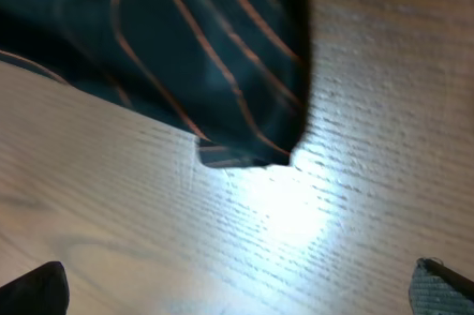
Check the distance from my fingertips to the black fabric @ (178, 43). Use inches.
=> 3.9 inches.
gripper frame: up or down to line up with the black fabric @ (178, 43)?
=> Up.
